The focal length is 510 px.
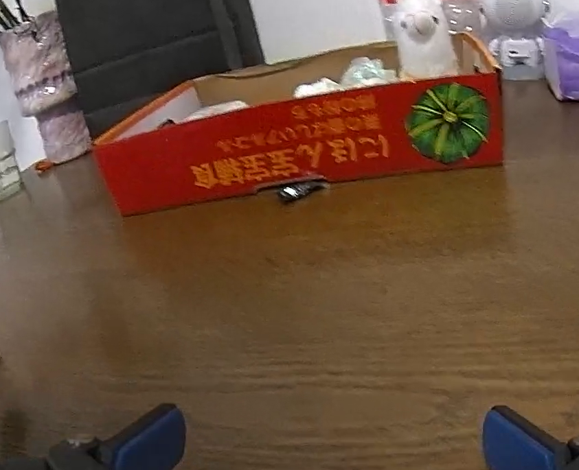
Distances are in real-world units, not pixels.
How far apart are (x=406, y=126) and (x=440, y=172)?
42mm

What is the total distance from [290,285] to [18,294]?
0.765ft

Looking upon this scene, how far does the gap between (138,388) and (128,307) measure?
0.259 feet

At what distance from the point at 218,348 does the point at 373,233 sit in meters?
0.12

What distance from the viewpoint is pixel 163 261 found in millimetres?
335

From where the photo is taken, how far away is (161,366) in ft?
0.77

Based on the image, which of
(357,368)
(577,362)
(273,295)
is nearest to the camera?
(577,362)

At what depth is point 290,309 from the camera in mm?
249

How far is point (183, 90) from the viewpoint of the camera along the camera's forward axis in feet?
1.84

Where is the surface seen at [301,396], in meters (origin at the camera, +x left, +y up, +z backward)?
(-0.004, -0.064, -0.195)

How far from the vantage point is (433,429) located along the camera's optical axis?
164 mm

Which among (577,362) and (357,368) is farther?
(357,368)

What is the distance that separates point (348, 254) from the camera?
0.28 m

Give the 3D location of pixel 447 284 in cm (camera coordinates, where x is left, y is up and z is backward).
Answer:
(-7.5, -2.3, -23.5)

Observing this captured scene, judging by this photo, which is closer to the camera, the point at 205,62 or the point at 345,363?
the point at 345,363

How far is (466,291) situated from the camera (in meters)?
0.23

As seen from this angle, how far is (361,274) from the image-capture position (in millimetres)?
261

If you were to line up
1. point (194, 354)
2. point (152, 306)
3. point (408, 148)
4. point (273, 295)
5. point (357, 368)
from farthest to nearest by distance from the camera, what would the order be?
point (408, 148) > point (152, 306) > point (273, 295) > point (194, 354) > point (357, 368)

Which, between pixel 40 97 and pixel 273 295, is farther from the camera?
pixel 40 97

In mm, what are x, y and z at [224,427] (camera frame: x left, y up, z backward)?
(26, -75, -190)

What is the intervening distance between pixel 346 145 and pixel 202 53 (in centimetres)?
32.7

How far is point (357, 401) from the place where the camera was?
18.5 cm
